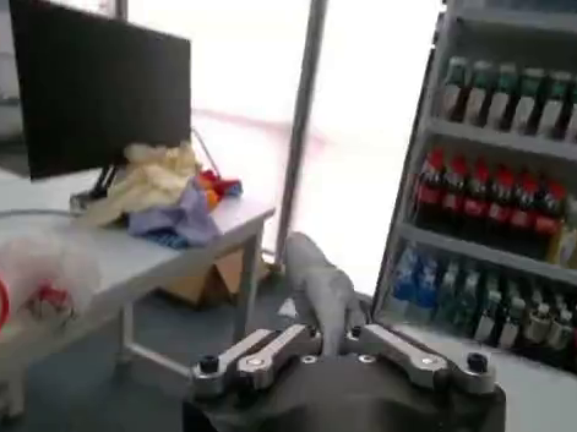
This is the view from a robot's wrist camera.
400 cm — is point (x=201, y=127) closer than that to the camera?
yes

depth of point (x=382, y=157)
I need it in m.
approx. 1.991 m

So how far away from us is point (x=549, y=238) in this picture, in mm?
approx. 1220 mm

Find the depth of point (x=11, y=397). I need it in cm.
approx. 126.4 cm

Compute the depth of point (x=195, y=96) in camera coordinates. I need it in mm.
approx. 2355 mm

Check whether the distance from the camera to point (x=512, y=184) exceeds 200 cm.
no

